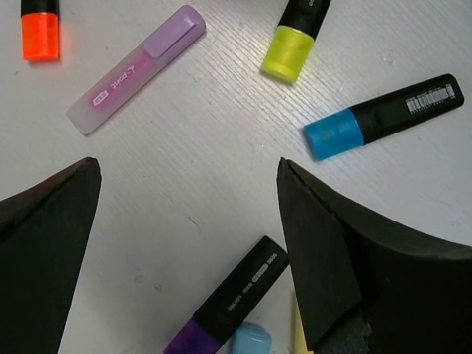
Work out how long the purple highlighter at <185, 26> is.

117mm

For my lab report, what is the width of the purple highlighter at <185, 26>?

23mm

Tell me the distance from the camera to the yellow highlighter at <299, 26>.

262mm

